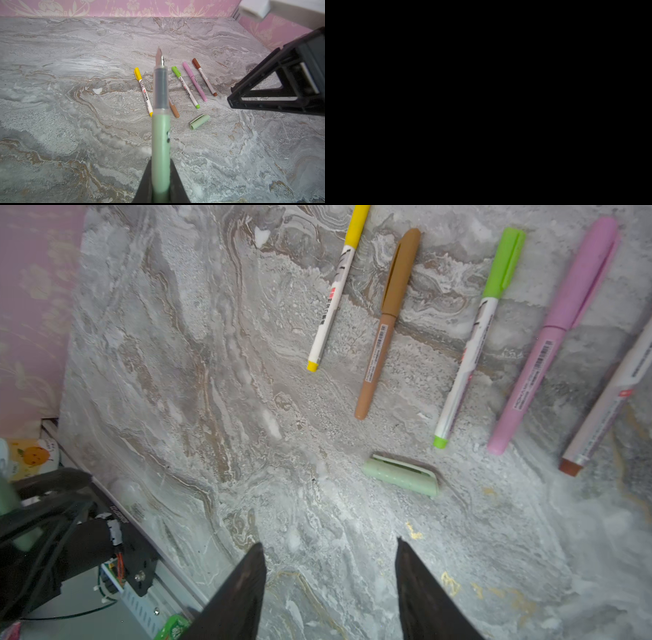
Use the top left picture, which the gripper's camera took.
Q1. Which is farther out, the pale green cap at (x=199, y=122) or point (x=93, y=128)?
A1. the pale green cap at (x=199, y=122)

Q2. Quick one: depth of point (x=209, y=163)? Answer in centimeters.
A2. 23.8 cm

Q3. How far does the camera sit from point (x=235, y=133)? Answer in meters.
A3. 0.282 m

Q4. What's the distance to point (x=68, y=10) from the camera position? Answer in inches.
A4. 16.1 in

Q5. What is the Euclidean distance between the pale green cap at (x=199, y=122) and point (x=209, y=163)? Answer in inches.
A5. 3.2 in

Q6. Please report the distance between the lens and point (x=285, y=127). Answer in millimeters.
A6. 318 mm

